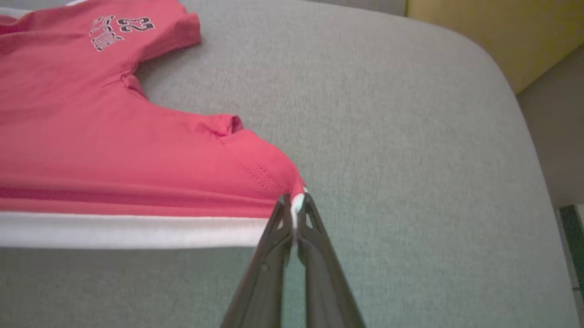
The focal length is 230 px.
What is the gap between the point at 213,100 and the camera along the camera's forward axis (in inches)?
8.04

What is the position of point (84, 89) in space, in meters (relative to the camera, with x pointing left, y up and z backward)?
(0.174, 0.078, -0.180)

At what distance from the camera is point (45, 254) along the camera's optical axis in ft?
0.494

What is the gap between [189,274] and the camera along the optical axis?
0.156 meters

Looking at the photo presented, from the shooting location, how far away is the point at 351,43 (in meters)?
0.264

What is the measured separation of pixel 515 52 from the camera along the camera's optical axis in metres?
0.401

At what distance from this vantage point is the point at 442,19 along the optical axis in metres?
0.386

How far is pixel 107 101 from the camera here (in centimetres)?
17.6

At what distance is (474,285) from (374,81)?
0.208 metres

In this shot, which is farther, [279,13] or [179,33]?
[279,13]

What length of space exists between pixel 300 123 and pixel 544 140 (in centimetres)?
56.2

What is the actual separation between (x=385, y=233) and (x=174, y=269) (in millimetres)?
158

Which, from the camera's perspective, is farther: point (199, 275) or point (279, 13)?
point (279, 13)

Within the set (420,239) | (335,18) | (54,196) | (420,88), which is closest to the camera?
(54,196)

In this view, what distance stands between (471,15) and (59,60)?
572mm

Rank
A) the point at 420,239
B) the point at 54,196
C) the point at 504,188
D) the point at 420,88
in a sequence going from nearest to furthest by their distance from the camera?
1. the point at 54,196
2. the point at 420,239
3. the point at 504,188
4. the point at 420,88

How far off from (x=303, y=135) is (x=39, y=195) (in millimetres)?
192

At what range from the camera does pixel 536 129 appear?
45.4 cm

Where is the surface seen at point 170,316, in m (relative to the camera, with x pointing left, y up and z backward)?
(0.082, -0.090, -0.149)

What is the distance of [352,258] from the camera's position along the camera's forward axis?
16.8 cm

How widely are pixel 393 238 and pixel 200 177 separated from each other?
0.494 feet

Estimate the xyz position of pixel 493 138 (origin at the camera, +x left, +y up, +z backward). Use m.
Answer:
(-0.217, 0.047, -0.236)

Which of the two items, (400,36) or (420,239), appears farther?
(400,36)
